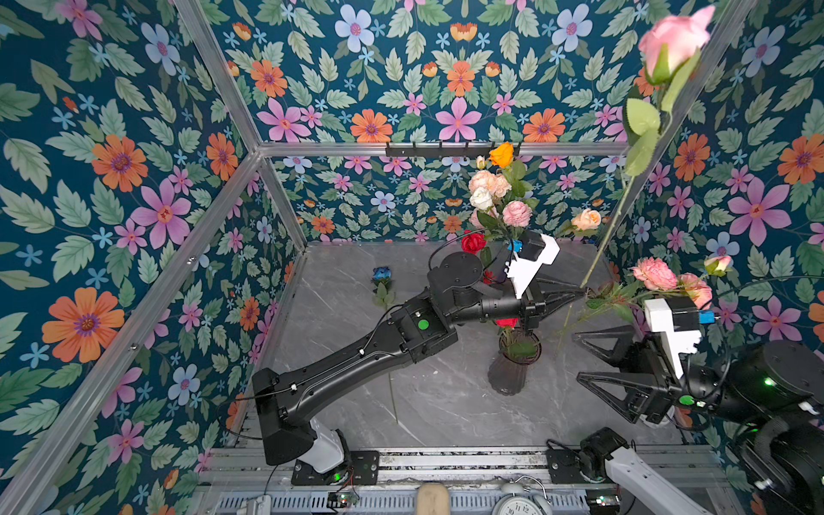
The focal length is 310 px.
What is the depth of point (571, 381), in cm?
88.5
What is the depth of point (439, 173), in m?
1.031
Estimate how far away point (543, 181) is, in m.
1.057
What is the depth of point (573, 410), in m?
0.838
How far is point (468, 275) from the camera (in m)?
0.401
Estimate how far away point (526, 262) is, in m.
0.420
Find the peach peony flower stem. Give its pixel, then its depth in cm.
(498, 184), 84.9 cm
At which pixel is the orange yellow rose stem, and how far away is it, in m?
(502, 154), 0.823 m
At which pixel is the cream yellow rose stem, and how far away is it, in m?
(585, 224), 0.686 m
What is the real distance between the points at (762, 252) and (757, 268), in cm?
3.5
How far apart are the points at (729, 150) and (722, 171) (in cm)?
4.5
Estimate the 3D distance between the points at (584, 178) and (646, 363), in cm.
81.8
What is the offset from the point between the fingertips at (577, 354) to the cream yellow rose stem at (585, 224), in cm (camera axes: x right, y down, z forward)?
13.5, -21.6, 25.9
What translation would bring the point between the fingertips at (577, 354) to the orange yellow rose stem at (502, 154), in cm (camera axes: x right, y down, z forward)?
-1.8, -42.0, 39.7
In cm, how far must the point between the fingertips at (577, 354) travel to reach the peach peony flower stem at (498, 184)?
54.8
